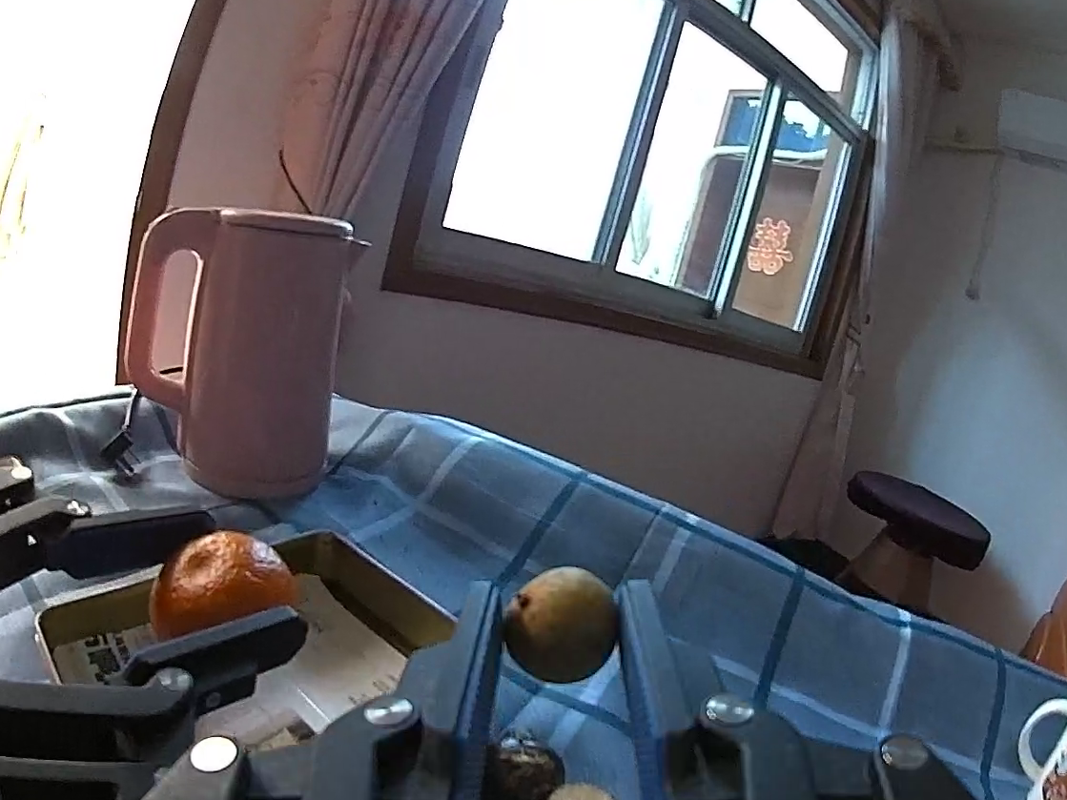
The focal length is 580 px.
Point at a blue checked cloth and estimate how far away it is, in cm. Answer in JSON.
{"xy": [811, 639], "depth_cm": 39.7}
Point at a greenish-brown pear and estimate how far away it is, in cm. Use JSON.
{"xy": [561, 625], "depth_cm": 11.2}
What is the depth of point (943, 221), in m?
2.04
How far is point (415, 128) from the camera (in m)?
1.05
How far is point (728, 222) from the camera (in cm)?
181.0
